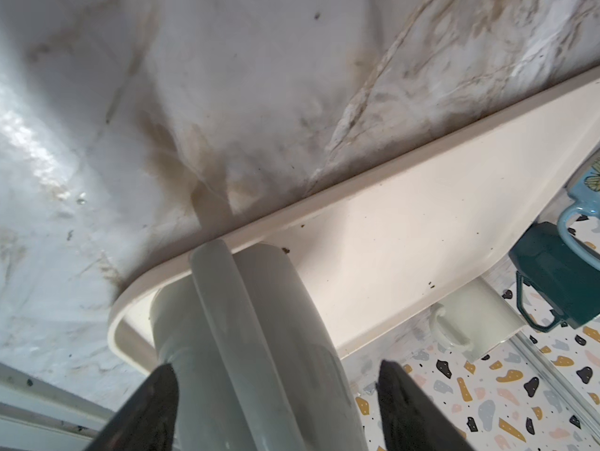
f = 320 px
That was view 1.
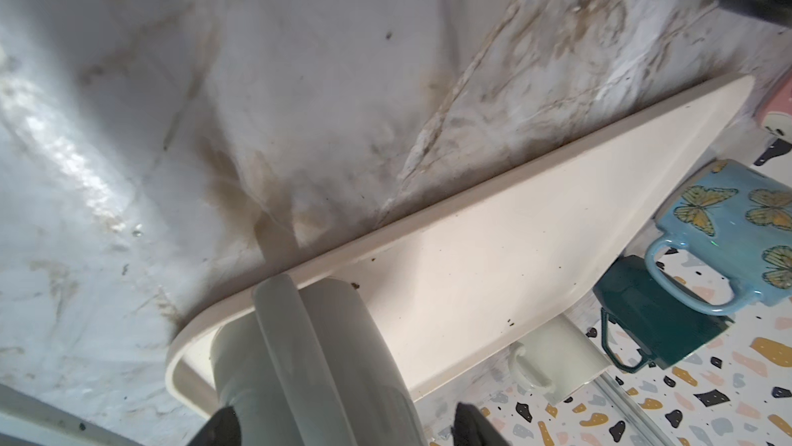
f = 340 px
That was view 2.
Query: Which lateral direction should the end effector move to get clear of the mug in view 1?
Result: left
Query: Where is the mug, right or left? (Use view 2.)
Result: right
